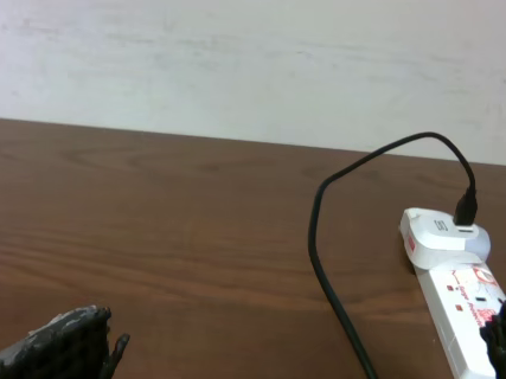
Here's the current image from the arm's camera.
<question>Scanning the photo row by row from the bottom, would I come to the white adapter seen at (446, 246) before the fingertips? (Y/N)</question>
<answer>N.</answer>
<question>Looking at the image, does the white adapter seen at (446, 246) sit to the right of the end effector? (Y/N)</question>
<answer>Y</answer>
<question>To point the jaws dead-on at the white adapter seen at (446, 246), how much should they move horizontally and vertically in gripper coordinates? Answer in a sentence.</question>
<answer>It's 5.2 in to the right and 4.0 in down.</answer>
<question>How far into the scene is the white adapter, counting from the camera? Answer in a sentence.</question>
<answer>The white adapter sits about 13.0 in away.</answer>
